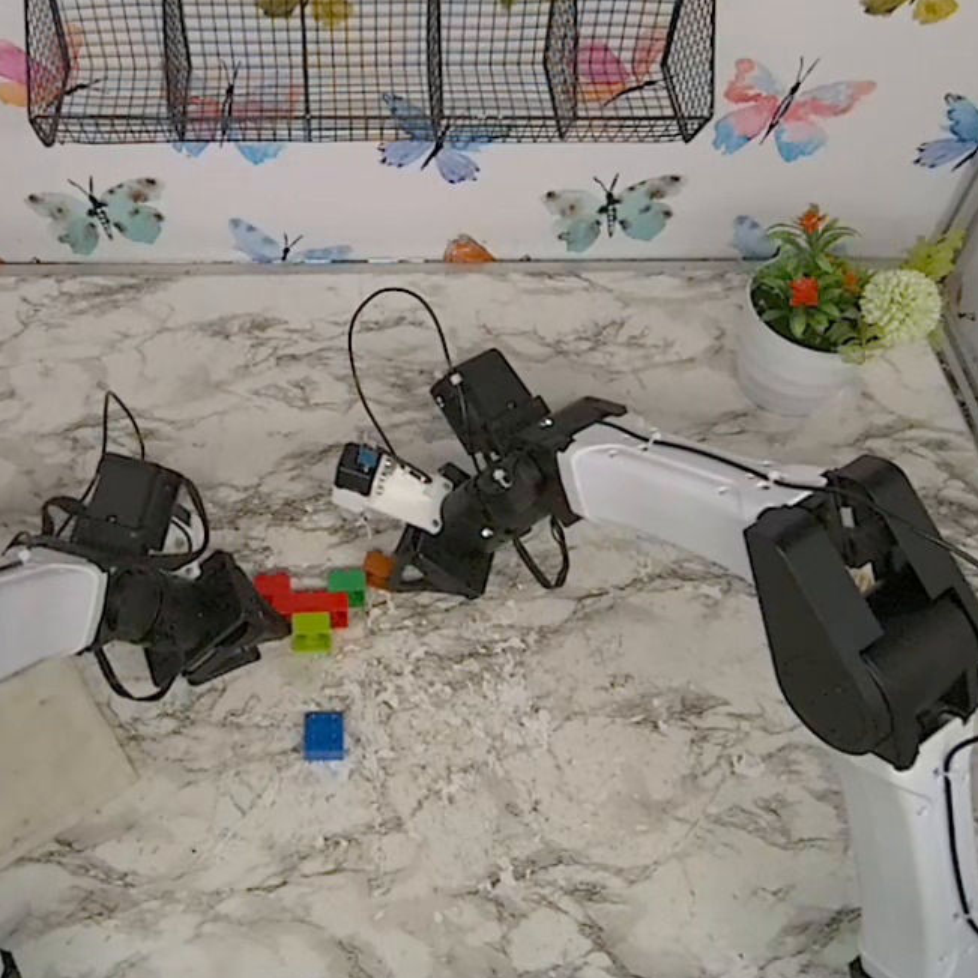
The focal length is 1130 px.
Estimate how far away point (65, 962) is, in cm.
80.6
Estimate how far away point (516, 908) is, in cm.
82.6
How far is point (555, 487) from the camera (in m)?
0.745
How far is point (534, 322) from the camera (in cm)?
119.0
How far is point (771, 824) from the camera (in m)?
0.865
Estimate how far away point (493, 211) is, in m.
1.226
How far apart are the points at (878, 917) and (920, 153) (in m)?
0.797
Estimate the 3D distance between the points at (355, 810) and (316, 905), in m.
0.073
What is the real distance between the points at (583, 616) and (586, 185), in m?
0.472
